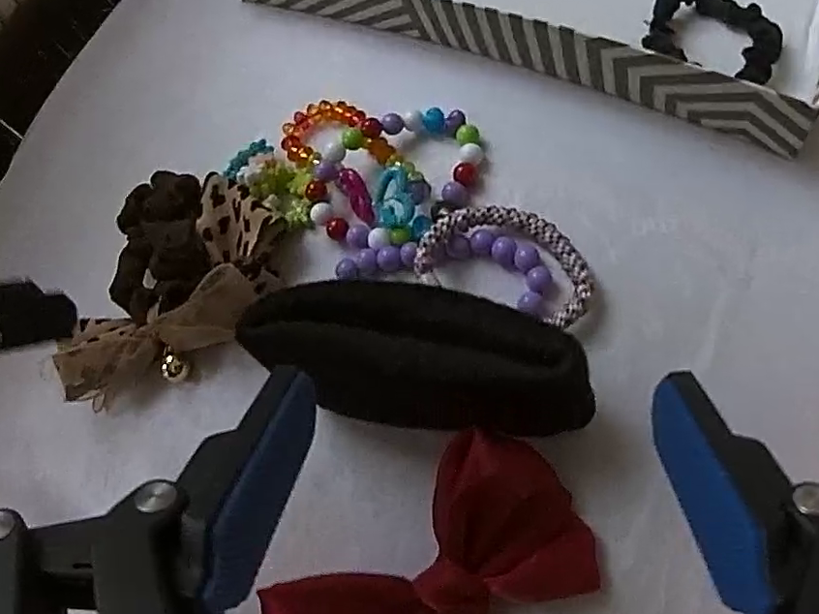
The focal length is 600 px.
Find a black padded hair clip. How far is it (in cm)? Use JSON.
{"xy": [410, 354], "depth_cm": 16.5}
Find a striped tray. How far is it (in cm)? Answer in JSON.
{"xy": [772, 118], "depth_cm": 19.9}
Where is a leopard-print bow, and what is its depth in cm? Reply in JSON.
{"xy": [109, 354], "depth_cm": 21.7}
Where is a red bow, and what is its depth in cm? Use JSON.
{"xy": [513, 537], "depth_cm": 16.2}
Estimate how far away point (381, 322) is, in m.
0.174
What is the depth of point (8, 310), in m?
0.155
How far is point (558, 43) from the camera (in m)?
0.228
